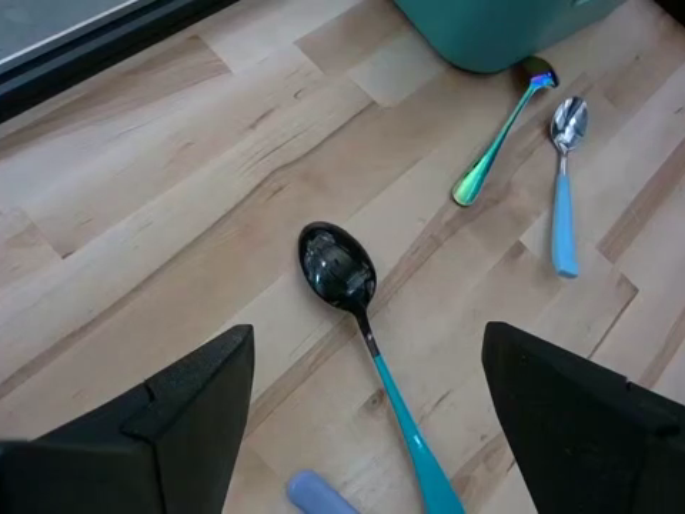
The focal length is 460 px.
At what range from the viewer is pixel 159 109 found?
301 mm

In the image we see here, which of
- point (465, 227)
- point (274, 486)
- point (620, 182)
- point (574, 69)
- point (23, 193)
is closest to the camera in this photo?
point (274, 486)

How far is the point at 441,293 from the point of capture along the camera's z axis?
0.987 ft

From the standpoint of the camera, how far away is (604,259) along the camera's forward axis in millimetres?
340

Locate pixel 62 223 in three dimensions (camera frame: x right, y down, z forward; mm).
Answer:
(-163, -19, 262)

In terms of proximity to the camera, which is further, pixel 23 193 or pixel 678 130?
pixel 678 130

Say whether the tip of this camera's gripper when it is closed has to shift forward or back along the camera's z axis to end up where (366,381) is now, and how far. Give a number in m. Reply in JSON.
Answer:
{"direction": "forward", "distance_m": 0.161}

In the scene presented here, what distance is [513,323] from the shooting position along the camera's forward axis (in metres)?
0.305

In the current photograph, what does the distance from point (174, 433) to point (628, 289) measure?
354mm

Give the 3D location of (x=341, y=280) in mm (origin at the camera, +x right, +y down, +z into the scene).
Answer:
(-1, 14, 273)

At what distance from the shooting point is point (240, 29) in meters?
0.338

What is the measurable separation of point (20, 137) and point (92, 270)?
98 millimetres

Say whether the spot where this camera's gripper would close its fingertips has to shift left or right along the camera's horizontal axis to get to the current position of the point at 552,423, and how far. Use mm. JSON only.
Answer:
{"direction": "right", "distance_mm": 30}

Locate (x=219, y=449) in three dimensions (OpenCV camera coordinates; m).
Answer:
(-0.022, 0.034, 0.081)

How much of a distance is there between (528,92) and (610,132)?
8.1 centimetres

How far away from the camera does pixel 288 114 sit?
1.055 feet

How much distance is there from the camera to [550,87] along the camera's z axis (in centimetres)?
38.6

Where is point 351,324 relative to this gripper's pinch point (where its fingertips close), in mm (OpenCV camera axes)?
(-1, 21, 170)

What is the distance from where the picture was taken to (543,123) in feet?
1.220

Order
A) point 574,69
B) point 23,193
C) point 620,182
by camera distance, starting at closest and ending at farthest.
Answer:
point 23,193 < point 620,182 < point 574,69

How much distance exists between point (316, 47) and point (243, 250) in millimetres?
171

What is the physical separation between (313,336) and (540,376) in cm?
19.8

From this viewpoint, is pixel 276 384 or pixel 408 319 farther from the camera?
pixel 408 319

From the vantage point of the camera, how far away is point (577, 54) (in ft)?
1.342

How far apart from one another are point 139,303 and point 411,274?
16.6 cm

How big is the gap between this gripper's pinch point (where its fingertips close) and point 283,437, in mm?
165

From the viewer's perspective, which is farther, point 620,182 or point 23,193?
point 620,182
